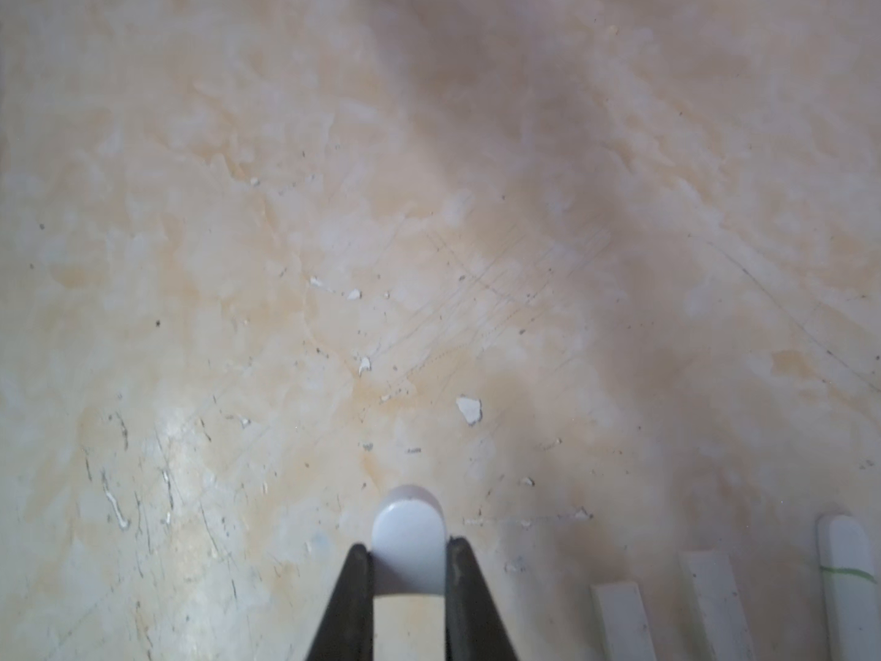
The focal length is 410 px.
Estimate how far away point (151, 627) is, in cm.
17.1
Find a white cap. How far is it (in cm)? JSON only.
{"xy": [408, 517], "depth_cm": 9.0}
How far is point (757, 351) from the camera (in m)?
0.212
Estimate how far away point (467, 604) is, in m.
0.077
